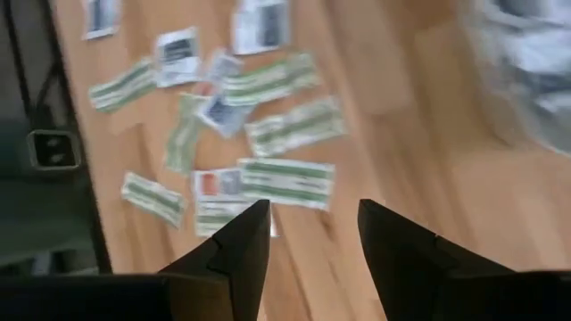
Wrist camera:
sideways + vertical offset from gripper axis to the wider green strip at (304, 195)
To line the gripper up with the wider green strip at (304, 195) in its own frame, it should move 1 millimetre to the right and 60 millimetres down.
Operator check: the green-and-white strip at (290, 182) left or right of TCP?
Going by the photo, left.
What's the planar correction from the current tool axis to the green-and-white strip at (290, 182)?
It's 11 millimetres to the left and 51 millimetres down in the gripper's frame.
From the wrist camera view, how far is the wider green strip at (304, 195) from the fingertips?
Roughly 140 millimetres.
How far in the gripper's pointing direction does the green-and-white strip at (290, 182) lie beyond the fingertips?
135 millimetres or so.
